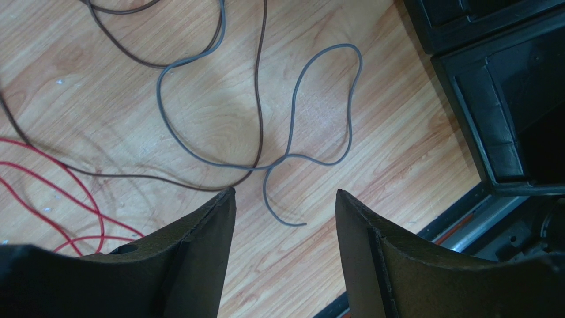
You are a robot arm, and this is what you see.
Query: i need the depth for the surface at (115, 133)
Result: 17.8 centimetres
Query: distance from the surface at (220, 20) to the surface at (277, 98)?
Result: 5.8 centimetres
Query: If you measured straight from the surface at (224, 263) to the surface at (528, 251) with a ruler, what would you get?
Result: 29.0 centimetres
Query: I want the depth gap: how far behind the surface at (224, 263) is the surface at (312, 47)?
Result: 6.1 centimetres
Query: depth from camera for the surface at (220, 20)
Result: 17.1 centimetres
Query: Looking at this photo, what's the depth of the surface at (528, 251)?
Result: 26.3 centimetres
